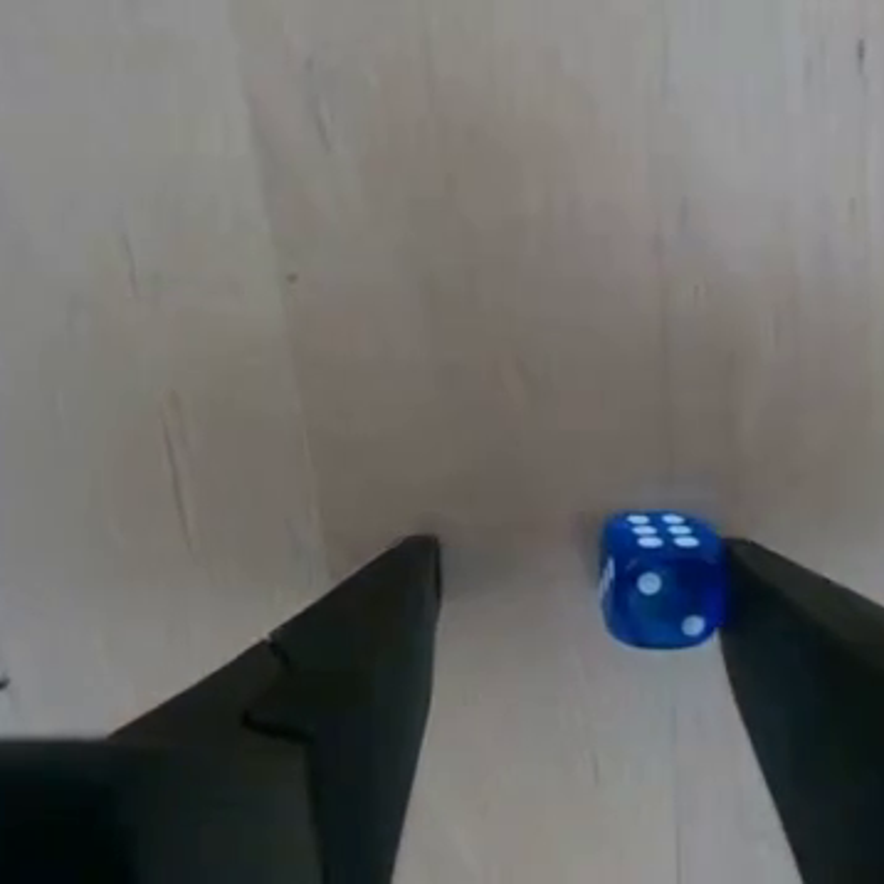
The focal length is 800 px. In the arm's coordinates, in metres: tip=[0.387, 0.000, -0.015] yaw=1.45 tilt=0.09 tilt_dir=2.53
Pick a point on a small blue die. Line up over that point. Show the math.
Small blue die: pixel (663, 581)
Spot straight below the gripper: (586, 572)
Gap right in the image: about 0.006 m
Gap up in the image: about 0.006 m
Image right, in the arm's axes = (cos(yaw), sin(yaw)) = (cos(1.45), sin(1.45)) = (0.121, 0.993)
Image up, in the arm's axes = (-sin(yaw), cos(yaw)) = (-0.993, 0.121)
Move = gap right * image right + gap up * image up = 0.006 * (0.121, 0.993) + 0.006 * (-0.993, 0.121) = (-0.005, 0.007) m
Target = tip + move = (0.387, 0.000) + (-0.005, 0.007) = (0.382, 0.007) m
Distance to move = sqrt((-0.005)^2 + 0.007^2) = 0.009 m
Lined up before moving (within 0.02 m)? 0.009 < 0.02, so yes
